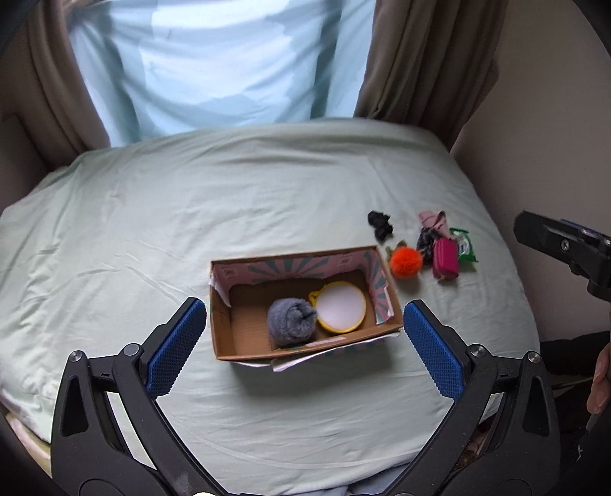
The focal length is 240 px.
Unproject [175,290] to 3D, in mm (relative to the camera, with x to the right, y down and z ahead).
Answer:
(-282, 120, 446)

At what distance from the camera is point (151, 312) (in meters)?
0.409

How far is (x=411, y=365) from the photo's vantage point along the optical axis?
406 millimetres

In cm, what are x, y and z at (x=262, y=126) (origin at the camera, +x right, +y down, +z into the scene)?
(-14.1, -36.0, 71.4)

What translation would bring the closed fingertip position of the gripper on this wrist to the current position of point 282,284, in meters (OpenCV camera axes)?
(-0.046, 0.069, 0.349)

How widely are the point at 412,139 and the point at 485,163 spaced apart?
0.400 m

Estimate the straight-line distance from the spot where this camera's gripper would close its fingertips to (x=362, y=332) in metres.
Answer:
0.326

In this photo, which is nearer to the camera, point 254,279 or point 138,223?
point 254,279

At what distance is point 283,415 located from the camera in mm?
339

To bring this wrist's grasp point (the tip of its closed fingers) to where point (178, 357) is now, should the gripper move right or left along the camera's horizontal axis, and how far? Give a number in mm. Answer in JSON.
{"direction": "left", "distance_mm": 52}

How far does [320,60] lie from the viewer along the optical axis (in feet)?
2.613

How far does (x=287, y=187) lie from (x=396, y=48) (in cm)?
62.3

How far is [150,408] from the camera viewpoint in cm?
4.1

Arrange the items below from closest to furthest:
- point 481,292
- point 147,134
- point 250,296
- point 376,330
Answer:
point 376,330
point 250,296
point 481,292
point 147,134

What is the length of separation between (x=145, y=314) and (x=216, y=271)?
216 mm

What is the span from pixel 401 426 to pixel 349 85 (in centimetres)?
120.8

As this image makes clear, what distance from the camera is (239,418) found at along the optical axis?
32.5cm

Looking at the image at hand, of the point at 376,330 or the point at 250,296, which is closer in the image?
the point at 376,330

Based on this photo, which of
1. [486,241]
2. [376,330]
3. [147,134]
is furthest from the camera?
[147,134]

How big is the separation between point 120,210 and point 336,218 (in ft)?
2.070

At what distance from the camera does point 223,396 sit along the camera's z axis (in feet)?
1.134

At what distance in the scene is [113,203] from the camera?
0.550 metres

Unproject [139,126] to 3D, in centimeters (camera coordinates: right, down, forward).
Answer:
(-79.8, -52.2, 84.1)

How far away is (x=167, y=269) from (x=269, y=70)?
0.851 m

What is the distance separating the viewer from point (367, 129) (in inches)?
29.73

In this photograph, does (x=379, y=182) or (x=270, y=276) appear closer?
(x=270, y=276)

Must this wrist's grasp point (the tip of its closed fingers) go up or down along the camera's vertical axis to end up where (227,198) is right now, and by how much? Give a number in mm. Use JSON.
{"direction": "up", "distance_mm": 132}
